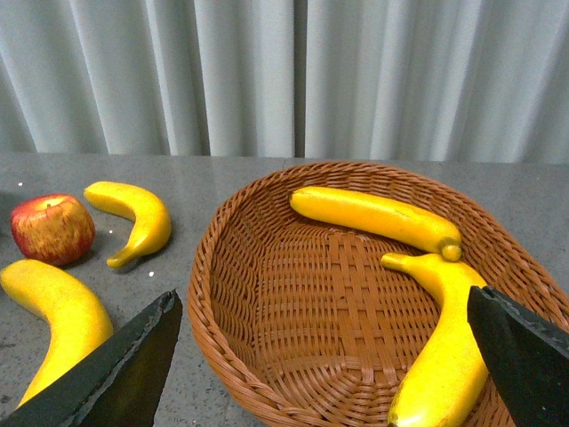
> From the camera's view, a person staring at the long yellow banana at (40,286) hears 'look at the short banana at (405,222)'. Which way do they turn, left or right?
right
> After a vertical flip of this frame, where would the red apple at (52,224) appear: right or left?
left
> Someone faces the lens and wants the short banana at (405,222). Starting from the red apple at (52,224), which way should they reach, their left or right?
left
